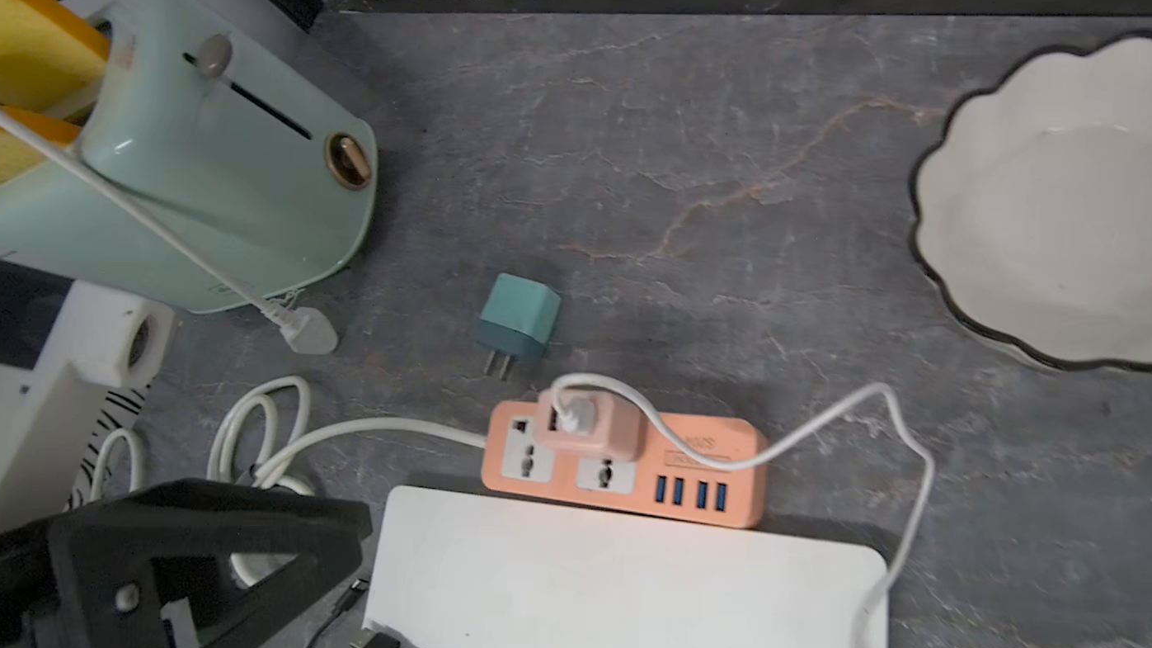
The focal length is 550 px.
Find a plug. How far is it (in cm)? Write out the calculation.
Pixel: (519, 313)
Edges: (499, 376), (530, 280)
Span in the image = √((530 − 499)² + (376 − 280)²) = 101 px
Actual span ≈ 6.7 cm
Distance = focal length × actual span / span in the image = 550 × 6.7 / 101 = 36.5 cm
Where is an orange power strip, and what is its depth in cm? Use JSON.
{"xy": [662, 484], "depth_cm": 28.0}
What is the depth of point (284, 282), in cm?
43.5
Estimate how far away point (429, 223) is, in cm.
43.4
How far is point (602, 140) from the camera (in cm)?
38.8
